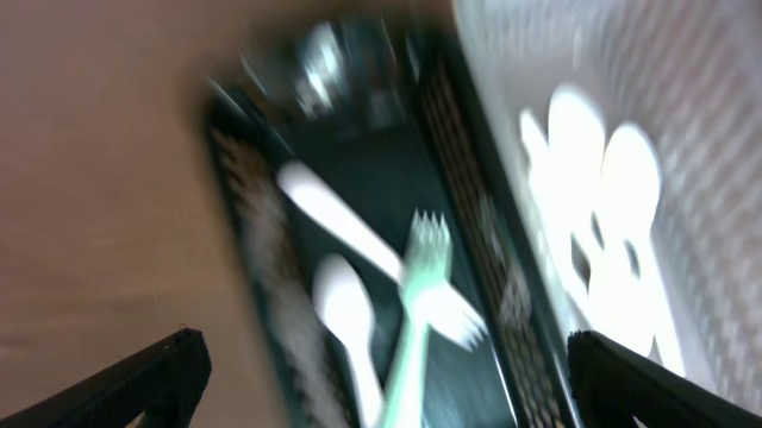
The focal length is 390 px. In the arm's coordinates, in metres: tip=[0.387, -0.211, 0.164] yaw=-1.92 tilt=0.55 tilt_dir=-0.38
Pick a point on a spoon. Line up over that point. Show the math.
Spoon: at (347, 312)
Spot straight below the gripper: (377, 289)
Offset right in the picture ≈ -0.020 m
Offset up in the picture ≈ -0.014 m
Picture right, in the arm's axes = (cos(yaw), sin(yaw)) = (cos(-1.92), sin(-1.92)) = (-0.342, -0.940)
Picture up, in the arm's axes = (-sin(yaw), cos(yaw)) = (0.940, -0.342)
Move = offset right × picture right + offset up × picture up = -0.020 × (-0.342, -0.940) + (-0.014) × (0.940, -0.342) = (-0.006, 0.024) m
Target = tip + move = (0.387, -0.211) + (-0.006, 0.024) = (0.381, -0.187) m
Length of the move = √((-0.006)² + 0.024²) = 0.025 m
Lined up before moving (within 0.02 m)? 0.025 ≥ 0.02, so no
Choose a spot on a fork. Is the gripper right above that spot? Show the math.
Fork: at (419, 302)
Spot straight below the gripper: (377, 289)
Offset right in the picture ≈ 0.027 m
Offset up in the picture ≈ -0.008 m
Picture right, in the arm's axes = (cos(yaw), sin(yaw)) = (cos(-1.92), sin(-1.92)) = (-0.342, -0.940)
Picture up, in the arm's axes = (-sin(yaw), cos(yaw)) = (0.940, -0.342)
Move = offset right × picture right + offset up × picture up = 0.027 × (-0.342, -0.940) + (-0.008) × (0.940, -0.342) = (-0.017, -0.023) m
Target = tip + move = (0.387, -0.211) + (-0.017, -0.023) = (0.370, -0.234) m
Length of the move = √((-0.017)² + (-0.023)²) = 0.029 m
Lined up (within 0.02 m)? 0.029 ≥ 0.02, so no
